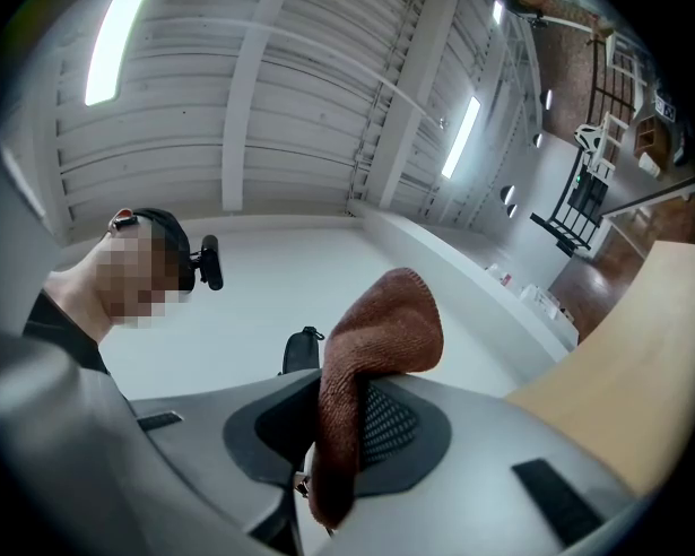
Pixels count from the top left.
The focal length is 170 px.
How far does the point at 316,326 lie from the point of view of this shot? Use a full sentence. The distance from the camera to the point at 316,326 is 72.4 cm.
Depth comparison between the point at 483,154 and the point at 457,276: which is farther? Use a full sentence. Between the point at 483,154 and the point at 457,276, the greater distance from the camera belongs to the point at 483,154.
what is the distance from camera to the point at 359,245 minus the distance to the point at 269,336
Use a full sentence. The depth of the point at 359,245 exceeds that of the point at 269,336 by 83.2 cm.
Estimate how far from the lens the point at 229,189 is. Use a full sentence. The distance between the lens and the point at 229,189 is 94.2 cm.
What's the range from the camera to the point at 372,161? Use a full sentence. In camera coordinates, the point at 372,161 has a depth of 168.4 cm.
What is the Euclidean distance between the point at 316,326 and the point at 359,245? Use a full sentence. Going straight from the point at 316,326 to the point at 359,245 covers 90.4 cm.
